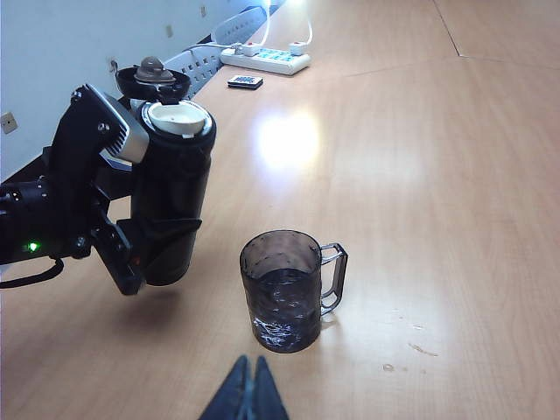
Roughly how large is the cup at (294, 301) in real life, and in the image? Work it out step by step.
Physical size ~ 11.9 cm
Endpoints: (294, 231), (294, 352)
Size in pixels = 352 - 231 = 121 px
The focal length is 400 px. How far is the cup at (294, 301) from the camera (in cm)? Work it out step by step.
Depth = focal length * physical size / size in pixels = 400 * 11.9 / 121 = 39.3 cm
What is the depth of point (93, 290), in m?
0.487
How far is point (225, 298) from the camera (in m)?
0.461
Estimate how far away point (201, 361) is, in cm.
39.5
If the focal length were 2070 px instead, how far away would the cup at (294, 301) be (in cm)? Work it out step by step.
Depth = focal length * physical size / size in pixels = 2070 * 11.9 / 121 = 203.6 cm
